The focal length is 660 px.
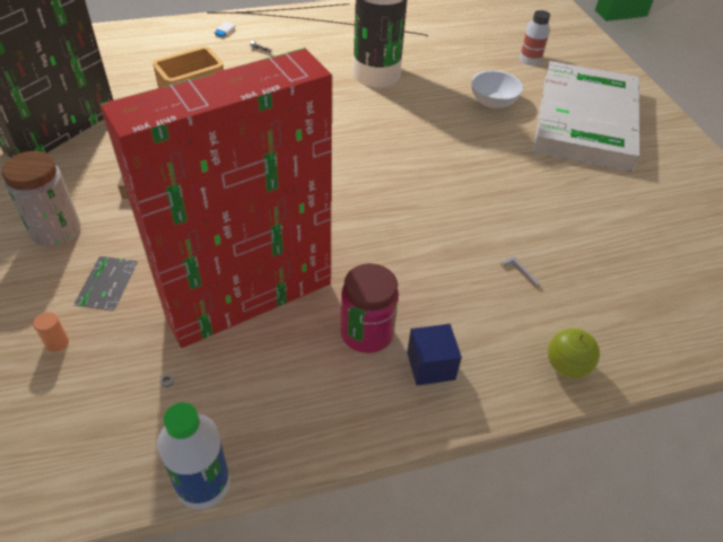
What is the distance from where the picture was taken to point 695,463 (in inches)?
67.76

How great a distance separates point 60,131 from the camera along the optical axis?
1027 mm

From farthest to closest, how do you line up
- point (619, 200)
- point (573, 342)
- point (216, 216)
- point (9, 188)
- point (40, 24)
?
point (619, 200) > point (40, 24) > point (9, 188) > point (573, 342) > point (216, 216)

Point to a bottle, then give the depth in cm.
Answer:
(536, 38), 120.8 cm

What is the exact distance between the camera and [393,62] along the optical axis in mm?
1154

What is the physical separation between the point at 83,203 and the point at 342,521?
3.314ft

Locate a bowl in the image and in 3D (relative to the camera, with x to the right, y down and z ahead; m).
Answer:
(496,88), at (0.242, -0.328, 1.179)

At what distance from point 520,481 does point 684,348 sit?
94.9cm

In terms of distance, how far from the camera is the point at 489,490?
64.98 inches

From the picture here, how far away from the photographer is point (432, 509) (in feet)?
5.29

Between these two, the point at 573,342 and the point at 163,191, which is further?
the point at 573,342

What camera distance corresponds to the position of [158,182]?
0.61 metres

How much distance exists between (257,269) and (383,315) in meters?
0.16

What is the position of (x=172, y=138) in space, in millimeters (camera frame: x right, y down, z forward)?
(-169, -119, 587)

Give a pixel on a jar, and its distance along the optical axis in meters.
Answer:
[368,307], 0.733 meters

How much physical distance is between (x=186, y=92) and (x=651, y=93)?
36.58 inches

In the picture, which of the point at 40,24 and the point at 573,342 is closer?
the point at 573,342

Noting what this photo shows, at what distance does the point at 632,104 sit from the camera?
1121 mm

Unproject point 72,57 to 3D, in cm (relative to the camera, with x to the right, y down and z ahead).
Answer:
(-43.3, -32.1, 98.4)

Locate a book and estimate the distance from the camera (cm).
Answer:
(590,116), 109.2 cm

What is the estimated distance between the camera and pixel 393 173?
1.03 meters
